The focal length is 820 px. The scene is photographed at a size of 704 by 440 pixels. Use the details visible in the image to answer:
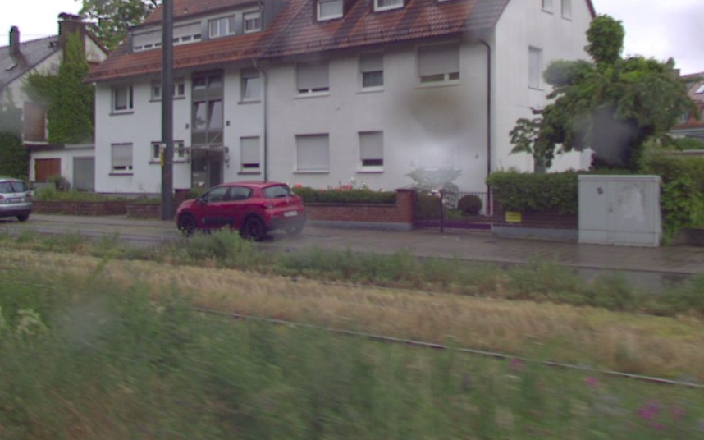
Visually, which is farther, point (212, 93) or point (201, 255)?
point (212, 93)

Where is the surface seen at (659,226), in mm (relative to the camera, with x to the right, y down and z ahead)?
(6632, 120, 18303)

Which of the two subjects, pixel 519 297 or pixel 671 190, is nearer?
pixel 519 297

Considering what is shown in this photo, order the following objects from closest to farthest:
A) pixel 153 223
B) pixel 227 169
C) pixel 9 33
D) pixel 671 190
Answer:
pixel 671 190, pixel 153 223, pixel 227 169, pixel 9 33

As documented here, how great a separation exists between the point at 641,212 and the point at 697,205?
1333mm

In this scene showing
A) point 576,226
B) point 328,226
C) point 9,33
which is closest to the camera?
point 576,226

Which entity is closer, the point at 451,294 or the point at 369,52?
the point at 451,294

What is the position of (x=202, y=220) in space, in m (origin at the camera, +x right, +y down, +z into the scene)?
(-4.11, 0.01, 22.15)

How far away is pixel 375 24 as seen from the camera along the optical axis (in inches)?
1177

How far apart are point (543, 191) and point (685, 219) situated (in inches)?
124

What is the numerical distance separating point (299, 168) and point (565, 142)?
494 inches

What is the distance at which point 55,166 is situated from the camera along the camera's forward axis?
1754 inches

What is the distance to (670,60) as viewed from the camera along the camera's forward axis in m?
19.5

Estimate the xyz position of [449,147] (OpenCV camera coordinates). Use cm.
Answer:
(325, -239, 2778)

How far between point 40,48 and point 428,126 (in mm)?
32687

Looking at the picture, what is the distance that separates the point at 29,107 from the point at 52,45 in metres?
5.51

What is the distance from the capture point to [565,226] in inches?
787

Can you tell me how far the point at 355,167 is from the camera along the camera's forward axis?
3002cm

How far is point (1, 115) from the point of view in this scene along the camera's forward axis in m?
44.8

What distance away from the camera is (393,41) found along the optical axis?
28.2 m

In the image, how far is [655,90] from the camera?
18.8 m

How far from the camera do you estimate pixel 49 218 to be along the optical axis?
3357 cm

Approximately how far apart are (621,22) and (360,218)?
8672 mm
